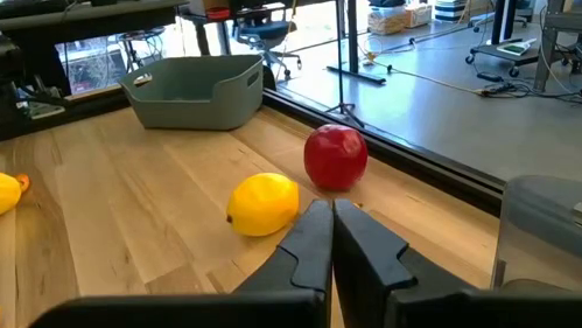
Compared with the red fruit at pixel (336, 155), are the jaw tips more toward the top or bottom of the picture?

Bottom.

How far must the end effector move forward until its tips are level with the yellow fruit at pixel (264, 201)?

18.6 cm.

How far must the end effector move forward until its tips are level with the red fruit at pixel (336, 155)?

24.6 cm.

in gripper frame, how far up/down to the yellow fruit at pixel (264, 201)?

Down: 9.7 cm.

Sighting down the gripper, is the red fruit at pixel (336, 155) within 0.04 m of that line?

No.

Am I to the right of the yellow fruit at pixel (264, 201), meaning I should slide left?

Yes.

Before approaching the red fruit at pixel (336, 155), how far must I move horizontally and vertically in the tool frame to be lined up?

Right: 2.3 cm / down: 7.9 cm.

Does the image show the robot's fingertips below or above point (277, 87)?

Below.

